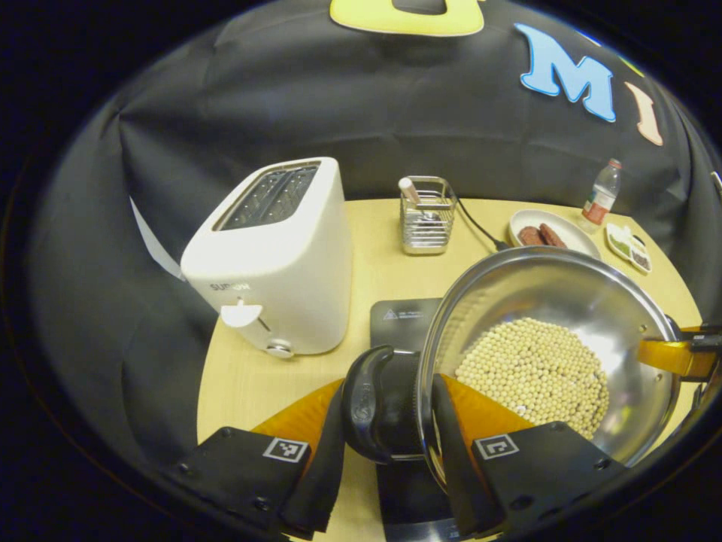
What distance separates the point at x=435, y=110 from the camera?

Roughly 0.311 m.

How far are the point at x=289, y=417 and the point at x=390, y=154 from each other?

About 0.452 m, straight-line.

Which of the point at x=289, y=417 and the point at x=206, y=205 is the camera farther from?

The more distant is the point at x=206, y=205.

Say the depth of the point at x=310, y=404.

I'd estimate 0.100 m.

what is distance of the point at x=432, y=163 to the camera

Roughly 0.401 m.

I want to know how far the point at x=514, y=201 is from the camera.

That's 0.423 m.

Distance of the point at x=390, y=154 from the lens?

Depth: 0.395 m.

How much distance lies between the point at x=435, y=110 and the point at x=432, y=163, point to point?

Looks like 0.123 m.

